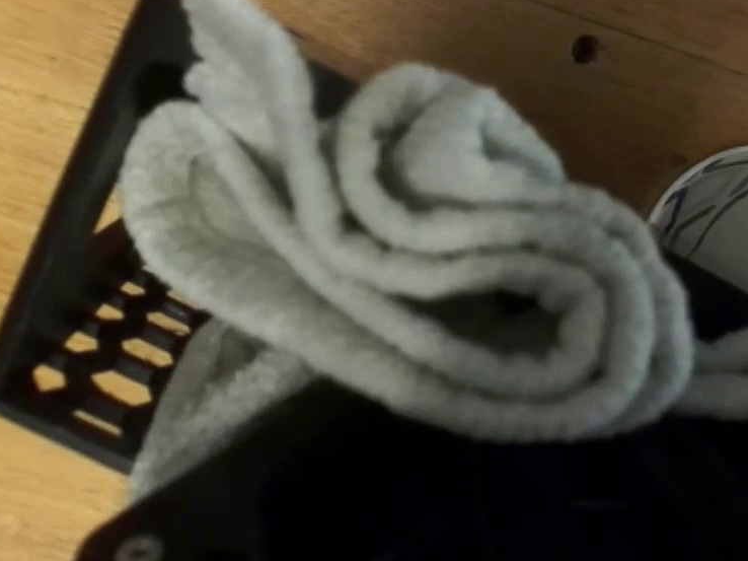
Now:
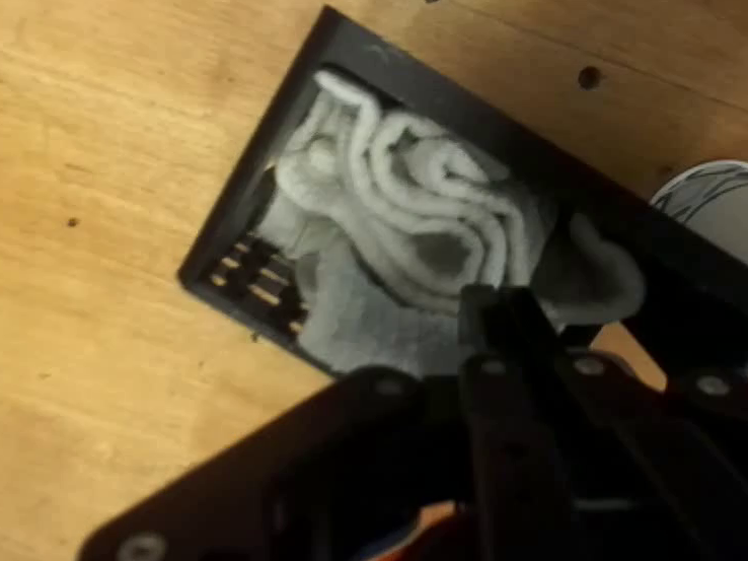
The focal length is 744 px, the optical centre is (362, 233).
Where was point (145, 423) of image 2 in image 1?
[59, 489]
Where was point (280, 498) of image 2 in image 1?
on the gripper
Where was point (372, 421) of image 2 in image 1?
on the gripper
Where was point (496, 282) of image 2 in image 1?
moved
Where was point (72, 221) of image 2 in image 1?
out of view
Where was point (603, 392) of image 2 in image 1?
on the gripper
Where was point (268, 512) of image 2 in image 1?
on the gripper
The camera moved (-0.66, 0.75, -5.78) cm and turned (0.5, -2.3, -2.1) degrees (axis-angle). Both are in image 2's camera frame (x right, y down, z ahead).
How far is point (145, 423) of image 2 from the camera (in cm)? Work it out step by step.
Match in image 1: (59, 489)
Lens distortion: small
Without the rotation = (59, 489) rotated by (-0.5, 2.3, 2.1) degrees = (83, 482)
Parallax in x = 83 - 145 = -62 px
Pixels from centre = 83 - 362 = -279 px
Depth = (focal length × move right - pixels from centre × move ahead) / parallax = (744 × (-0.66) - (-279) × (-5.78)) / (-62) = (-491.04 - 1612.62) / (-62) = -2103.66 / (-62) = 33.9 cm
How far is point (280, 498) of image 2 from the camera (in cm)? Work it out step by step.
Match in image 1: it moves with the camera, so can't triangulate
Estimated depth ≈ 9.5 cm
